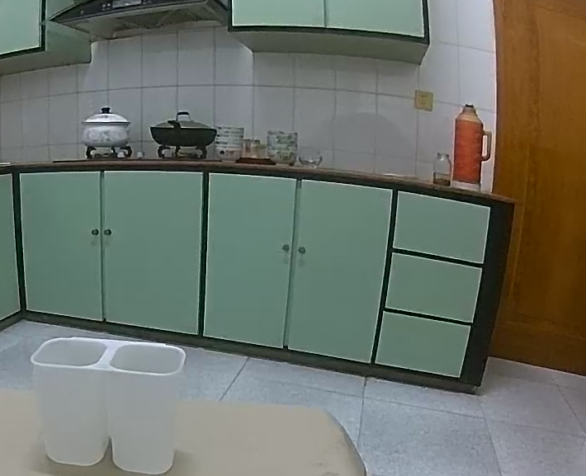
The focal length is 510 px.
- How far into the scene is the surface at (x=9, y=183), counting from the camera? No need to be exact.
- 208 centimeters
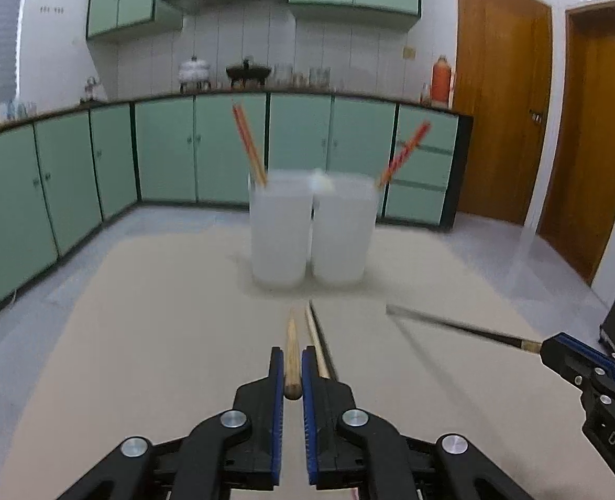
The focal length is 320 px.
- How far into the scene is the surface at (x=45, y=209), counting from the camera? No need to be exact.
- 114 centimeters
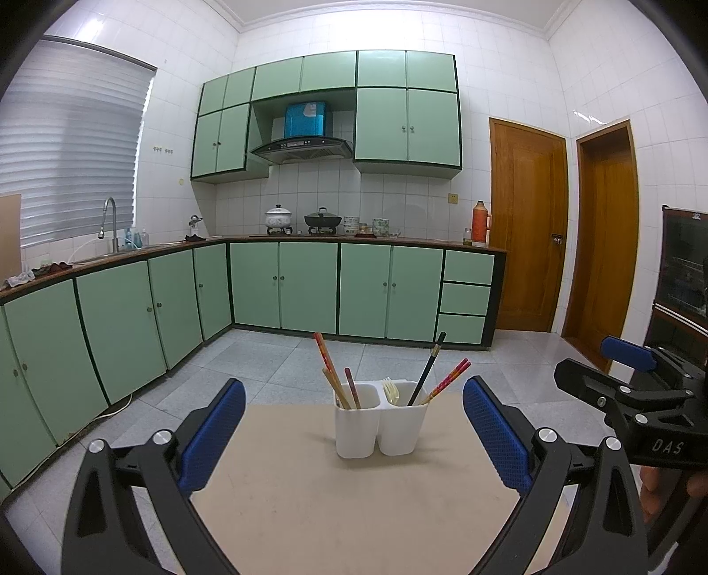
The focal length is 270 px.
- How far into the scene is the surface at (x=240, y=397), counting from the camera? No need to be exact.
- 11 centimeters
